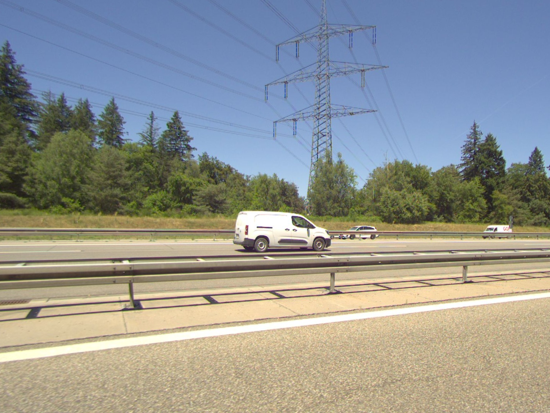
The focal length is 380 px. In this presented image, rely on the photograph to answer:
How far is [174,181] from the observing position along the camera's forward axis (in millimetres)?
75517

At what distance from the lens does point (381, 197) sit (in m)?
76.0

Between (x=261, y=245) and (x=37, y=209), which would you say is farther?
(x=37, y=209)

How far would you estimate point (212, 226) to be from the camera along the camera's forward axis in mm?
16217

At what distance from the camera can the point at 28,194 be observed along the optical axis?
64.2 metres

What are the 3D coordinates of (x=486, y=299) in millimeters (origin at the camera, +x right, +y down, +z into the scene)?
(4075, 1708, 6962)

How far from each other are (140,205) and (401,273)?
63308 mm

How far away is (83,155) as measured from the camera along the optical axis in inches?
2824

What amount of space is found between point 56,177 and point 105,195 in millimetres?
9051

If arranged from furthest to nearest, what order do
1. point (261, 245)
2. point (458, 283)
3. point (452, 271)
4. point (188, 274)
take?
point (261, 245) > point (452, 271) > point (458, 283) > point (188, 274)

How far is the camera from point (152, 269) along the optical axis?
20.3ft

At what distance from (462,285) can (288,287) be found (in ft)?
13.3

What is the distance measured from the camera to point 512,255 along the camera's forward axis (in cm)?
974

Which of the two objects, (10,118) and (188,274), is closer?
(188,274)

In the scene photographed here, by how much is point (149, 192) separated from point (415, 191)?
178ft

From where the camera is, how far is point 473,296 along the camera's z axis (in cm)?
721

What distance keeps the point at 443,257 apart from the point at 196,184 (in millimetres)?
68992

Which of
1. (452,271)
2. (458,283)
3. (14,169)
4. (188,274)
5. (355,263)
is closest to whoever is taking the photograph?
(188,274)

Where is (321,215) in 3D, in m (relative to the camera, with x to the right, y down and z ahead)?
(8.91, 1.75, 71.92)

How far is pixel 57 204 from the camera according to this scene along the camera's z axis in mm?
61839

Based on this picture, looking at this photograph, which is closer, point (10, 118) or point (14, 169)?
point (14, 169)

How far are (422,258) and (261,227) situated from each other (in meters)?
9.55

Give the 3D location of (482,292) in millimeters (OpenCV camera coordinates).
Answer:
(4322, 1725, 7552)
